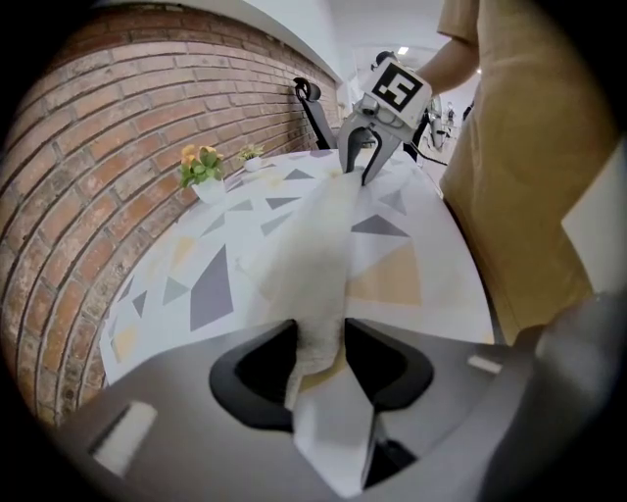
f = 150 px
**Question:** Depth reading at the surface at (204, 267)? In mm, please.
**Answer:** 180mm

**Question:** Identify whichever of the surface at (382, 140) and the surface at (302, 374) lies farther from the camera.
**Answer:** the surface at (382, 140)

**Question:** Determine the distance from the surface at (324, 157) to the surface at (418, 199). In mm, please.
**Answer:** 330mm

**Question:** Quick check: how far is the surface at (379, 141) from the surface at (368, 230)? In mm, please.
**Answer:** 159mm

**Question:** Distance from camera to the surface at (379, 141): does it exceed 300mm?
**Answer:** no

